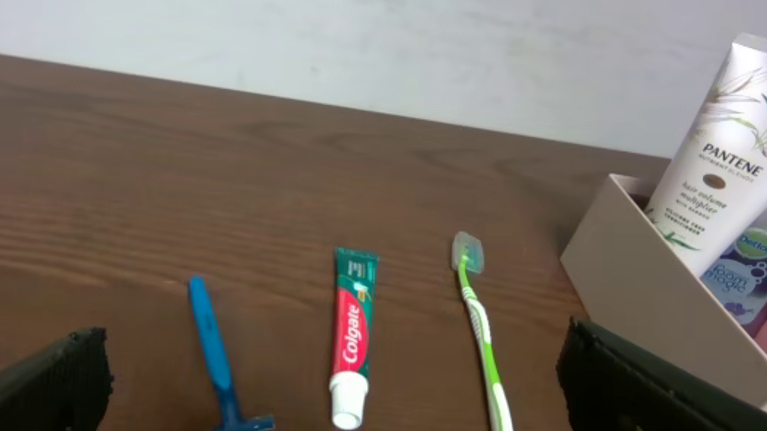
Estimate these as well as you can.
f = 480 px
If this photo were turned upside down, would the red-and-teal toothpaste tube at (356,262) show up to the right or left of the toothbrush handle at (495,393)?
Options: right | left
right
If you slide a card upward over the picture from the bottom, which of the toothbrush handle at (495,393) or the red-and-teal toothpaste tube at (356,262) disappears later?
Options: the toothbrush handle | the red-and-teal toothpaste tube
the red-and-teal toothpaste tube
